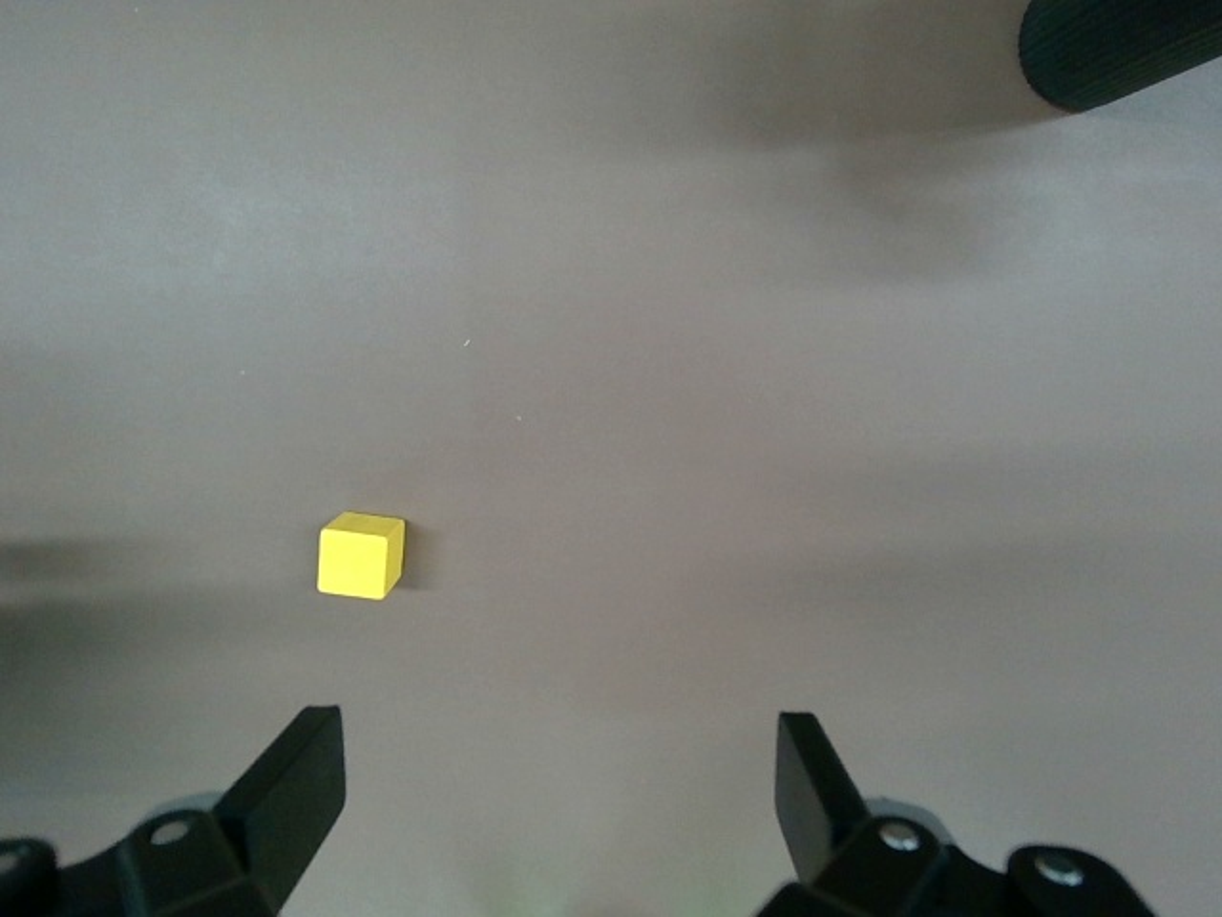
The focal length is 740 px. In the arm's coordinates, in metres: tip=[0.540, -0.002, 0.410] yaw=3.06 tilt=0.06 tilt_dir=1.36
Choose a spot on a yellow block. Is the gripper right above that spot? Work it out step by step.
Yellow block: at (358, 545)
Where the gripper would land: (600, 447)
Error right in the image ~ -0.176 m
Error up in the image ~ -0.062 m
Image right, in the arm's axes = (cos(yaw), sin(yaw)) = (cos(3.06), sin(3.06)) = (-0.997, 0.082)
Image up, in the arm's axes = (-sin(yaw), cos(yaw)) = (-0.082, -0.997)
Move = error right * image right + error up * image up = -0.176 * (-0.997, 0.082) + (-0.062) * (-0.082, -0.997) = (0.181, 0.047) m
Target = tip + move = (0.540, -0.002) + (0.181, 0.047) = (0.721, 0.045) m
Length of the move = sqrt(0.181**2 + 0.047**2) = 0.187 m
Lined up (within 0.02 m)? 0.187 >= 0.02, so no
